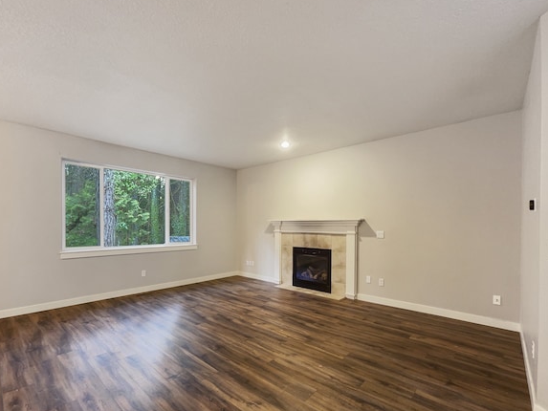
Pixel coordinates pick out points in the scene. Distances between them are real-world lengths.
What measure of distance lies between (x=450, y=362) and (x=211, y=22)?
11.4 ft

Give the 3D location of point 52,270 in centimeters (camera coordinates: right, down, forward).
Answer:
(-333, 97, 375)

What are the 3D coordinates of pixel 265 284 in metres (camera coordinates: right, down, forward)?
(-0.20, 1.70, 5.55)

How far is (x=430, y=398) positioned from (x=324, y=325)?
1.47m

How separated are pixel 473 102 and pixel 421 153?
99 centimetres

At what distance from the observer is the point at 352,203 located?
15.4 feet

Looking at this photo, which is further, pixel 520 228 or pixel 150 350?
pixel 520 228

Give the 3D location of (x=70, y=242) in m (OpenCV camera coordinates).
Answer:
(-3.29, 0.60, 4.06)

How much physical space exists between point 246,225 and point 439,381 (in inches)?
190

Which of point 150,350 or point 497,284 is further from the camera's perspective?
point 497,284

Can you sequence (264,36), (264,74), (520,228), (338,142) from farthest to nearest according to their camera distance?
(338,142) → (520,228) → (264,74) → (264,36)

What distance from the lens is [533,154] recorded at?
2.21 metres

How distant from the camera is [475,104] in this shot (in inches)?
125

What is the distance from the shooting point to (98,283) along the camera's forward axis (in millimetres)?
4221

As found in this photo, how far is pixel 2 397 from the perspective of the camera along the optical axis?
1797mm

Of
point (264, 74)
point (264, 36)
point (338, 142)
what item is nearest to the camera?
point (264, 36)

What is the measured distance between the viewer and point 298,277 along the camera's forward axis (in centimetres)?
531

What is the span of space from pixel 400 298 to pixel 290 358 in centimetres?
241

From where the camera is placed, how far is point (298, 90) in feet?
9.11

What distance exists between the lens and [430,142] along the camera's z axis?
395 cm

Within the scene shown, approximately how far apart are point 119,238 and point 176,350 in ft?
9.46

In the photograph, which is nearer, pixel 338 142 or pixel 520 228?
pixel 520 228

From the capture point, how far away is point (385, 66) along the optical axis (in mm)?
2393
